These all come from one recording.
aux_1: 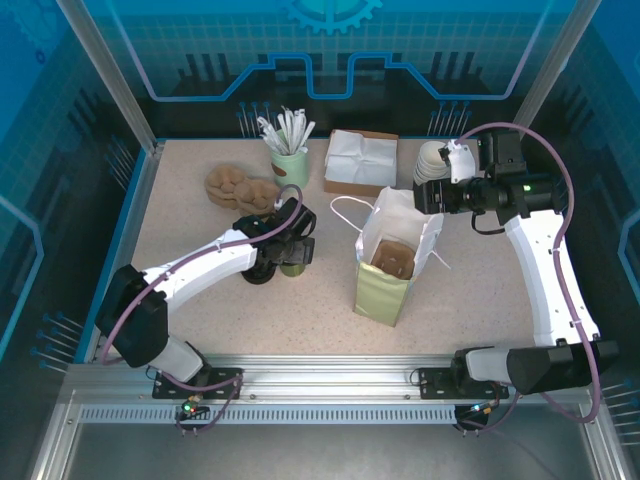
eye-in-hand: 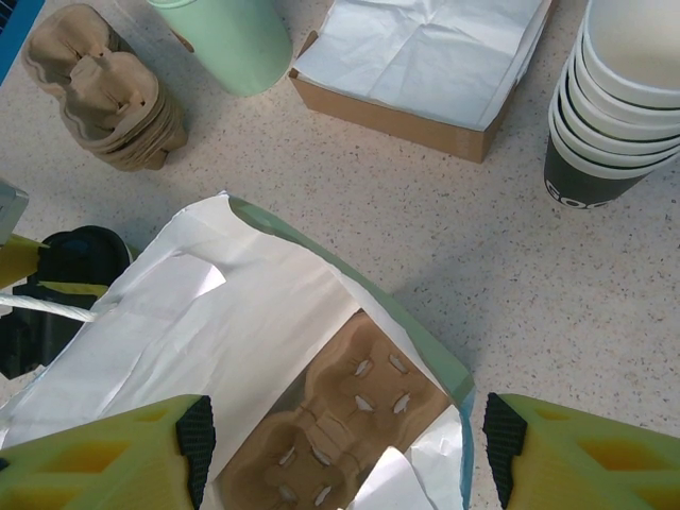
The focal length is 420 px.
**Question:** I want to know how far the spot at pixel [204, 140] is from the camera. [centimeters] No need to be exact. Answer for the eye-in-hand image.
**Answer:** ~50 centimeters

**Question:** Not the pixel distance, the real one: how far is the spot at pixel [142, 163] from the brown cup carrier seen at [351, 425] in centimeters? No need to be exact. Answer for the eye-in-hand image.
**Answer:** ~36 centimeters

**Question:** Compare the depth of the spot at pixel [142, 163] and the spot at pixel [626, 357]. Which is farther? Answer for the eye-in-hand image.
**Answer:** the spot at pixel [142, 163]

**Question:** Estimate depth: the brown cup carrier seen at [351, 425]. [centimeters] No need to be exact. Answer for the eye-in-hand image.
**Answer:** ~36 centimeters

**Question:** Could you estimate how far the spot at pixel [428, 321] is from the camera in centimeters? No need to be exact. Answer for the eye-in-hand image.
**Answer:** ~38 centimeters

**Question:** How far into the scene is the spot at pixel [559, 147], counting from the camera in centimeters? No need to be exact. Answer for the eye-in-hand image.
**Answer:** ~28 centimeters

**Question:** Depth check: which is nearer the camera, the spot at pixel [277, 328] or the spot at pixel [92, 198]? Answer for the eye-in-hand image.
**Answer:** the spot at pixel [277, 328]

